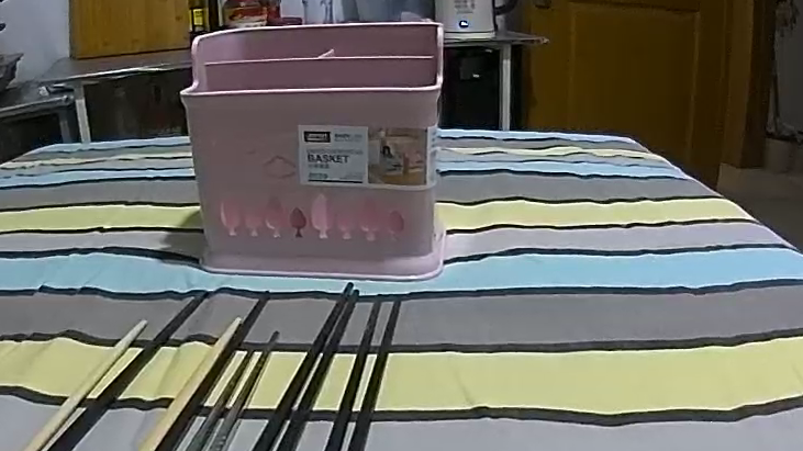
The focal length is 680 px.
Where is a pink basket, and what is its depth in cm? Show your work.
Location: (311, 125)
Opposite edges: (192, 150), (434, 150)
Size in pixels = 434 − 192 = 242 px
True size ≈ 13.8 cm
Depth = focal length × true size / size in pixels = 680 × 13.8 / 242 = 38.8 cm
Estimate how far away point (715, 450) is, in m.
0.23
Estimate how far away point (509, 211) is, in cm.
46.4
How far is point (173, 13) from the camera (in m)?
1.63
